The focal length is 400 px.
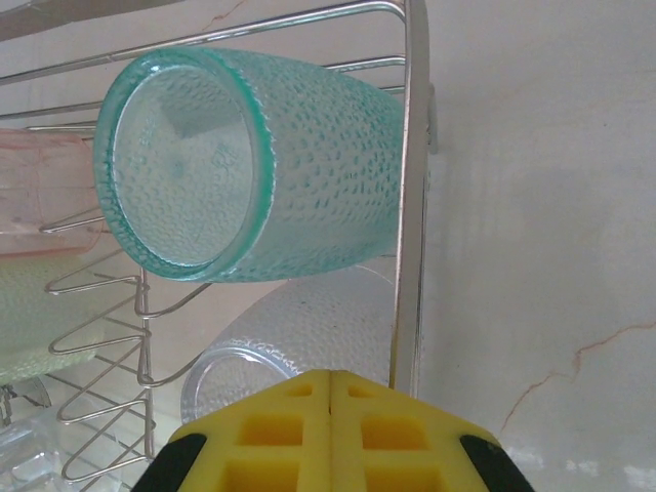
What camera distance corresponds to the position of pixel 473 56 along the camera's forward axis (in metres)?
0.17

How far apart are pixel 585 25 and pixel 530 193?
66 mm

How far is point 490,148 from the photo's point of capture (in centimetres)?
17.3

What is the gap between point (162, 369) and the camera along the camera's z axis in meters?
0.29

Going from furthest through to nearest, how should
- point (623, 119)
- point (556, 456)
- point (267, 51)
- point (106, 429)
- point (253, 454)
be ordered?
point (106, 429)
point (267, 51)
point (556, 456)
point (623, 119)
point (253, 454)

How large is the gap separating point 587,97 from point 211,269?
0.16 metres

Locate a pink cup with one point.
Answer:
(41, 190)

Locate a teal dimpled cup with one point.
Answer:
(246, 164)

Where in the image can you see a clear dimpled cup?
(297, 338)

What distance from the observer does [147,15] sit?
0.26 metres

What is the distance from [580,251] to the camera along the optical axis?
162mm

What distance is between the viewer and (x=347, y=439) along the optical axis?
2.46 inches

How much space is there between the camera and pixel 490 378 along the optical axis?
0.18 m

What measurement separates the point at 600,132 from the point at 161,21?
0.819 feet

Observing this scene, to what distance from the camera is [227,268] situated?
89 millimetres

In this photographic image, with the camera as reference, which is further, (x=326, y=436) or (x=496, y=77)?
(x=496, y=77)

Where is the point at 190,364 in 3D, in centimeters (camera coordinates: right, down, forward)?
(-9.2, 8.0, 27.2)

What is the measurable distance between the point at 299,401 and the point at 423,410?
23 mm

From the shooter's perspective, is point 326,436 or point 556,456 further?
point 556,456

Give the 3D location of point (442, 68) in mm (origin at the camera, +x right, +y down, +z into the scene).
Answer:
(52, -79, 178)
